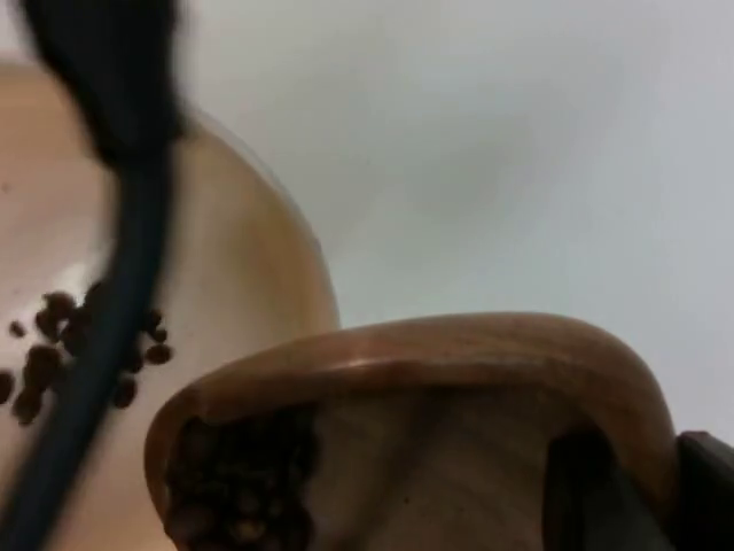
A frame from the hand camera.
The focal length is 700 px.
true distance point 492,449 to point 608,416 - 2.7 cm
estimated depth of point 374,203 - 31.0 cm
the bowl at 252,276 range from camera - 29.6 cm
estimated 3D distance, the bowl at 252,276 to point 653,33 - 22.4 cm
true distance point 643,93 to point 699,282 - 9.7 cm
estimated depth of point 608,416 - 12.4 cm
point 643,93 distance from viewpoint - 33.9 cm
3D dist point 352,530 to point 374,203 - 18.2 cm
